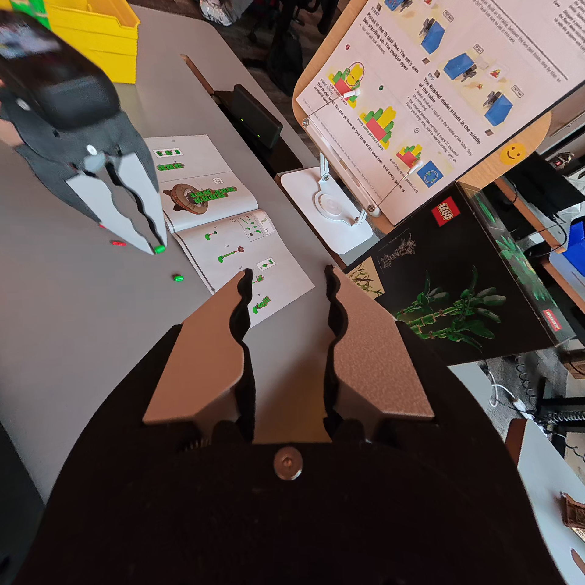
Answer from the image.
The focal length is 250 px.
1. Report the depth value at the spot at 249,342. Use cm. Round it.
37 centimetres
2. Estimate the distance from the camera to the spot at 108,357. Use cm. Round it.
29 centimetres
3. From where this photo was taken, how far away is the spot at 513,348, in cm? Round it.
24 centimetres
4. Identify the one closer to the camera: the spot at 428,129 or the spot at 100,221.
The spot at 100,221
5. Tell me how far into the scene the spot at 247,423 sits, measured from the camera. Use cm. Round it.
32 centimetres
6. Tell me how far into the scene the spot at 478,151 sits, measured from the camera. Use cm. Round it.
33 centimetres
